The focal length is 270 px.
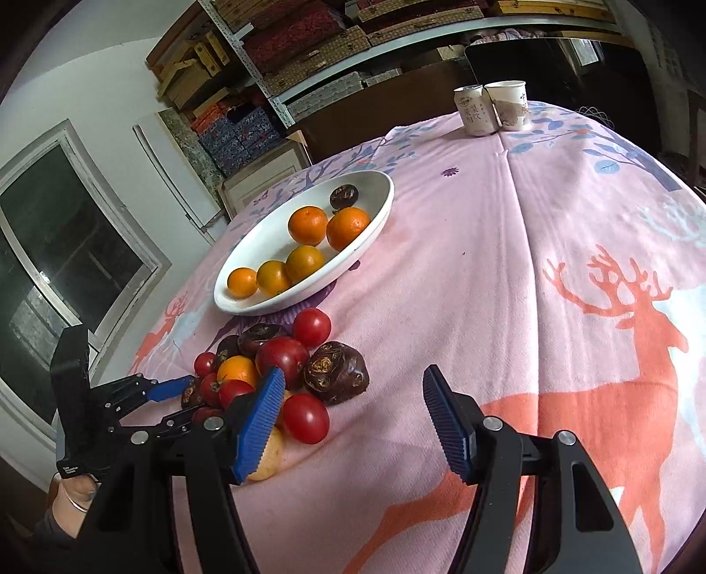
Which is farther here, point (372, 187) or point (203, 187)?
point (203, 187)

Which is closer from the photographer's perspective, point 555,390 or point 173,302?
point 555,390

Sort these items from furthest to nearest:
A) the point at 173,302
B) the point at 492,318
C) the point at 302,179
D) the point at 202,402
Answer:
the point at 302,179 → the point at 173,302 → the point at 202,402 → the point at 492,318

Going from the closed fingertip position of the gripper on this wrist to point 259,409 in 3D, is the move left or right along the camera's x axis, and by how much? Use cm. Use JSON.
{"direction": "left", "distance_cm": 3.5}

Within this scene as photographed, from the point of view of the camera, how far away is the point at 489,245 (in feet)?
0.643

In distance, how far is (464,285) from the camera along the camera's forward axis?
0.597 ft

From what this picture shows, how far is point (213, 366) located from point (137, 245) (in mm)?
1392

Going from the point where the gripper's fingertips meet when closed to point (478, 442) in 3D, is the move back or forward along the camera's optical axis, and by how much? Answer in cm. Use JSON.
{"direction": "back", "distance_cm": 6.1}

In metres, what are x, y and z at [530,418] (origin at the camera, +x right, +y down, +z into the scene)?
(0.084, 0.057, 0.102)

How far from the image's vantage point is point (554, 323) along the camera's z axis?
0.128m

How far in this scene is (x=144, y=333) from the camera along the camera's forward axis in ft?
3.307

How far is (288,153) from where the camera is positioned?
119.2 centimetres

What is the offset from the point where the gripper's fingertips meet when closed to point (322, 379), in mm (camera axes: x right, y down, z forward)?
(-21, 12, 32)

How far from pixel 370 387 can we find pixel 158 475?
5.19 inches

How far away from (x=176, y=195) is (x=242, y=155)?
0.460 metres

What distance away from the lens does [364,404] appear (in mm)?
157

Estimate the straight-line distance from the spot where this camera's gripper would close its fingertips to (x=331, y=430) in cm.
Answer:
5.2

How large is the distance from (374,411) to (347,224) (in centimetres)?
16.0

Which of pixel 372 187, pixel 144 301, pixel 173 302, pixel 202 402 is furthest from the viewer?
pixel 144 301

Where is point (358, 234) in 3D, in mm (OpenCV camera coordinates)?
(2, -59, 236)

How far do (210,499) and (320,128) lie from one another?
139.9 centimetres

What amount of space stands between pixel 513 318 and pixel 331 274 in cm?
14.4

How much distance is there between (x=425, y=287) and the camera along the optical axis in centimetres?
20.1

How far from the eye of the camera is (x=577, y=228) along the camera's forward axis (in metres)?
0.156

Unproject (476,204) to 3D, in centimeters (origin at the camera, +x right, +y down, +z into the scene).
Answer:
(12.2, -9.7, 24.1)

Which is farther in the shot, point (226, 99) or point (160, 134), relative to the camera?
point (226, 99)

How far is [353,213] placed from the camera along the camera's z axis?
0.240 m
